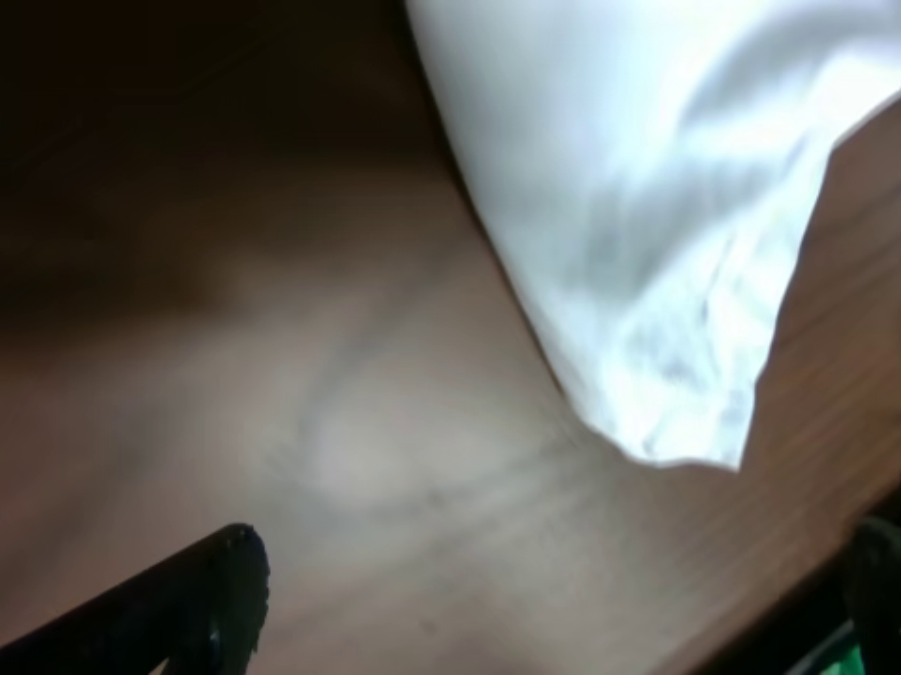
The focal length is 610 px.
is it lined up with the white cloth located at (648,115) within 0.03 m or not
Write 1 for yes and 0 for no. 0
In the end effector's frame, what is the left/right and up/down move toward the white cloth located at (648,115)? right: 0.029 m; up: 0.053 m
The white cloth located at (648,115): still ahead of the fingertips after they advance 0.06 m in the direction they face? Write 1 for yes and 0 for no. 1
